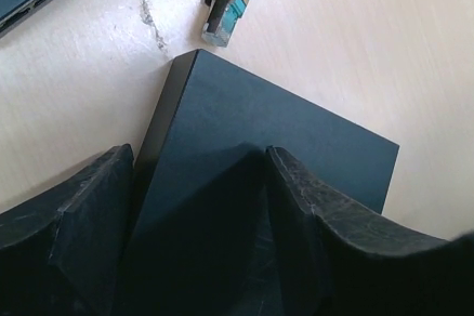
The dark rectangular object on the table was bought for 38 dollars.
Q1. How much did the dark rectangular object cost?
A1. It cost 38 dollars.

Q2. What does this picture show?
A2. It shows a dark, flat-topped box-like object on a pale surface, with two dark gripper fingers reaching in from the bottom.

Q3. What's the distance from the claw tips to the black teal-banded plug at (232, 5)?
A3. about 5.7 cm

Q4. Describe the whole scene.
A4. A dark rectangular object with a smooth top lies at an angle on a pale tabletop that has a grey mark on it. Two dark gripper fingers come in from the bottom of the view. Part of a small teal and black item shows at the top edge, and the corner of another dark item is at the top left.

